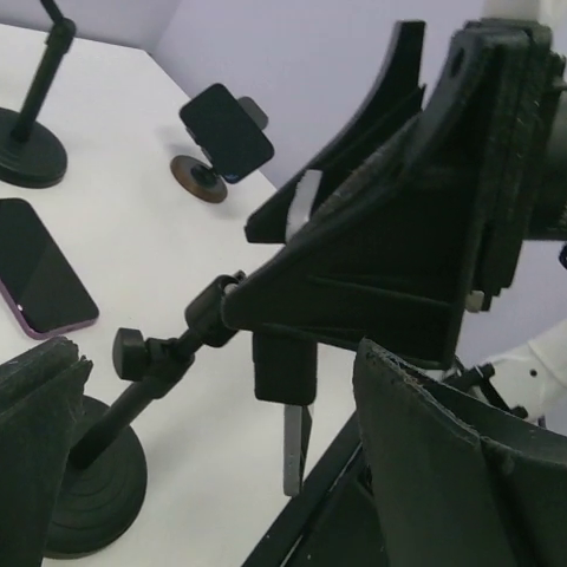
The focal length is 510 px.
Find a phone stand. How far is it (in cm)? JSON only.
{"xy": [240, 152], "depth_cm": 65.6}
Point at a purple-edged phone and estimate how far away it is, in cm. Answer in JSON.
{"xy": [38, 282], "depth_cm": 43.6}
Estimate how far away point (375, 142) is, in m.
0.231
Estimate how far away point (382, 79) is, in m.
0.219
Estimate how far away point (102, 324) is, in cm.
45.7
